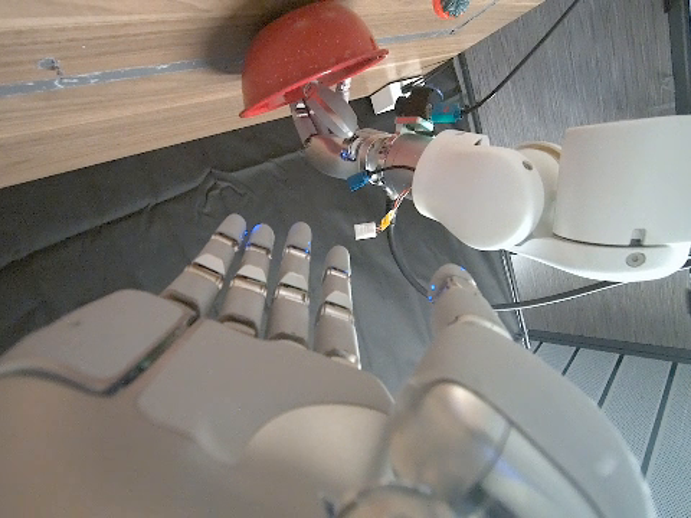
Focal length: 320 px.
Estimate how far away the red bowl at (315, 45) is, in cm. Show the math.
True size: about 12.3 cm
Opposite edges: (242, 78), (365, 26)
Apparent size = sqrt((365 - 242)^2 + (78 - 26)^2) = 134 px
Depth = focal length * true size / apparent size = 320 * 12.3 / 134 = 29.4 cm
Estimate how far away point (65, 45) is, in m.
0.233
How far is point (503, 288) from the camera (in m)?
1.068
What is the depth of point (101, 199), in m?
0.503
